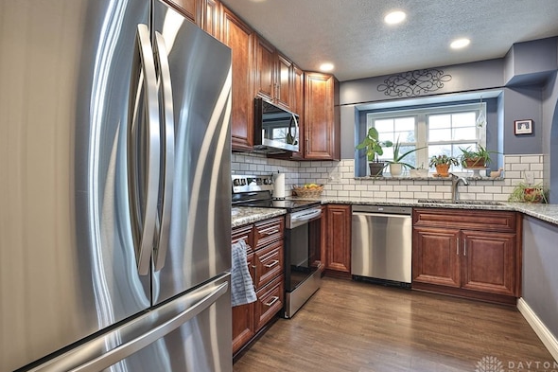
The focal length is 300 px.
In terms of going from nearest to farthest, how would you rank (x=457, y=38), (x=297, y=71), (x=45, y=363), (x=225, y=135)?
1. (x=45, y=363)
2. (x=225, y=135)
3. (x=457, y=38)
4. (x=297, y=71)

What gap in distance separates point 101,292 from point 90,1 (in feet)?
2.46

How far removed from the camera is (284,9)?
2187 mm

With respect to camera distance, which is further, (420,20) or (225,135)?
(420,20)

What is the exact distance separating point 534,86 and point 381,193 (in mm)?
1829

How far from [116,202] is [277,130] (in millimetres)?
2033

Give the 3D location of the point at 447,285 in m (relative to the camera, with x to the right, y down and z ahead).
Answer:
(1.60, 0.94, 2.83)

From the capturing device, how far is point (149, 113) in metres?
0.84

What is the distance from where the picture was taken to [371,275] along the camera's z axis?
3118 mm

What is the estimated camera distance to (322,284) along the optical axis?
3141mm

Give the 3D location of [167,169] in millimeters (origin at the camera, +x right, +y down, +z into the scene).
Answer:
(-343, -50, 913)

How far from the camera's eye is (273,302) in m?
2.21

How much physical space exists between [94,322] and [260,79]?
227cm

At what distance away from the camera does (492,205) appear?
272 centimetres

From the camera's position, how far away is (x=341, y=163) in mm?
3841

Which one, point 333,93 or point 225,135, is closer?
point 225,135

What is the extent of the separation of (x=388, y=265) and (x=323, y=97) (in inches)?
79.0

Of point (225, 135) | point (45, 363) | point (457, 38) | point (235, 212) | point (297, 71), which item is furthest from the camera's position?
point (297, 71)

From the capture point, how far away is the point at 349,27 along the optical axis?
7.99 ft

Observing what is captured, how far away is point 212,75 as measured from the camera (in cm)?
119

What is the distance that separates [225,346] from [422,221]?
2.33 metres

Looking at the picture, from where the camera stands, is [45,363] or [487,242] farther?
[487,242]

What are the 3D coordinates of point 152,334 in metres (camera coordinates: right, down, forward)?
(-0.39, 0.45, 0.91)
